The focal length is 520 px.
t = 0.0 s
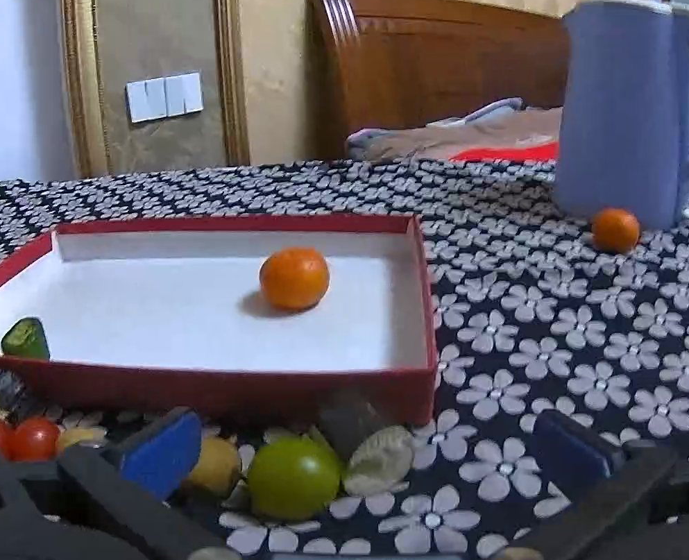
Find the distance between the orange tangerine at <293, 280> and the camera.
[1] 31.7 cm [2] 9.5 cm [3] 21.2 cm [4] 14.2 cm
1
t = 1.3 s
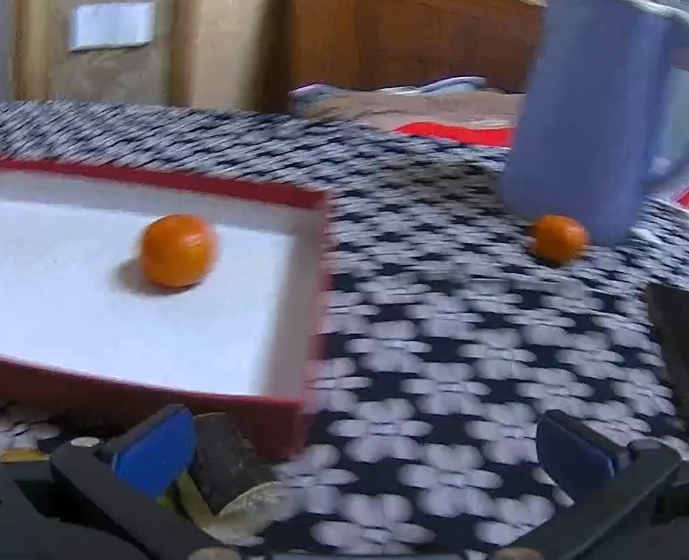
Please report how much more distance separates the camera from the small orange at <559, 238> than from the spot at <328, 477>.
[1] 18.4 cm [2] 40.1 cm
1
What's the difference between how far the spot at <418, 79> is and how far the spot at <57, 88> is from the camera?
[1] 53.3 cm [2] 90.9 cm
1
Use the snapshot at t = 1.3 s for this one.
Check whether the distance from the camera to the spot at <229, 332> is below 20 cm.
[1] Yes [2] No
2
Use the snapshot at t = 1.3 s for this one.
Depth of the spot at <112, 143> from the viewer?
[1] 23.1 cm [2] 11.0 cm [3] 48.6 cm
3
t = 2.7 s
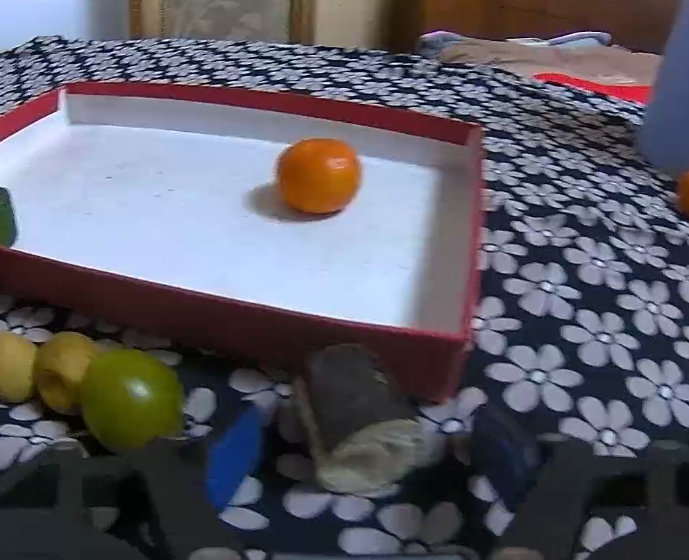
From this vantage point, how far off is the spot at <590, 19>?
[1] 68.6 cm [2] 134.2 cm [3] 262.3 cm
2
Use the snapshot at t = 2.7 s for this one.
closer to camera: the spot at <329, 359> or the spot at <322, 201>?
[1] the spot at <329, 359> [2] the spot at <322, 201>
1
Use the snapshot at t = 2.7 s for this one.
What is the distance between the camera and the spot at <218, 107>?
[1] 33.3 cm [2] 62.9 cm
1
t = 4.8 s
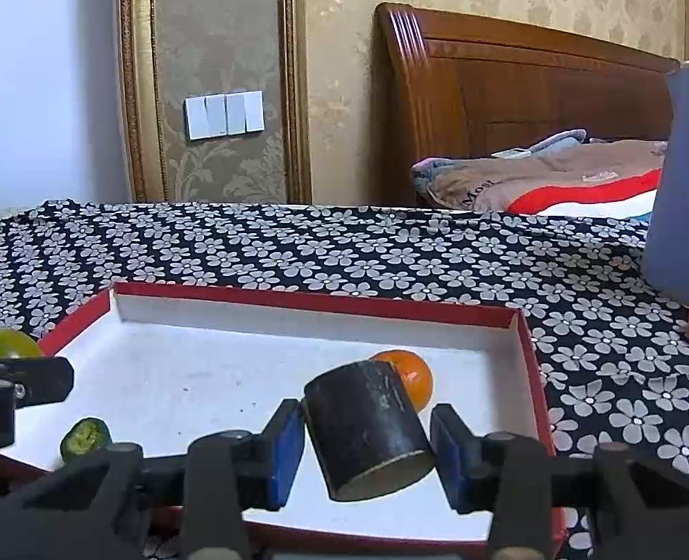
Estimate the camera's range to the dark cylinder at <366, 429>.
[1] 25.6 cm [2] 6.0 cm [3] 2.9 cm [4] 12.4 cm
4
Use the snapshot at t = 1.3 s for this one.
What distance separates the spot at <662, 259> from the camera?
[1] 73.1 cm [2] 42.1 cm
2
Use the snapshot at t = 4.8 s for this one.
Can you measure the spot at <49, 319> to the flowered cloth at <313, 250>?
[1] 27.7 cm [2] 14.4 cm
1
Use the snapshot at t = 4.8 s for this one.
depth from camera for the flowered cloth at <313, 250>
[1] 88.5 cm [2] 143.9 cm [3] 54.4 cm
3
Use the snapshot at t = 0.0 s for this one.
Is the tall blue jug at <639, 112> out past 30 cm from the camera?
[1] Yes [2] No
1
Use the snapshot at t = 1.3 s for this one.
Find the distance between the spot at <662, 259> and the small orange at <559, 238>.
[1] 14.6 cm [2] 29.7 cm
1
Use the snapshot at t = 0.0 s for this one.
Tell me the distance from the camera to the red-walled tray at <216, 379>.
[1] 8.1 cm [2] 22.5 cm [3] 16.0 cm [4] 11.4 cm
2
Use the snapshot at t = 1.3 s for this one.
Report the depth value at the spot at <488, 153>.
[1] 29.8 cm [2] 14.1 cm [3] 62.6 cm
3
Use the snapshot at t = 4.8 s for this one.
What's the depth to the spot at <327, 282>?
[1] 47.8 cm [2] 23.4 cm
1
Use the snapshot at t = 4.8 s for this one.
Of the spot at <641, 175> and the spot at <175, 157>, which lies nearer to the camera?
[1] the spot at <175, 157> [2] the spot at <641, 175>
1
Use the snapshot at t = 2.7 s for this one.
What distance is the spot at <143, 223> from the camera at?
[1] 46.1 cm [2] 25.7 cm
2
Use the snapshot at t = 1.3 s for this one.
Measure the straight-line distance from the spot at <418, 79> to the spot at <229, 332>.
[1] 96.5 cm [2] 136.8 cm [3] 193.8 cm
2
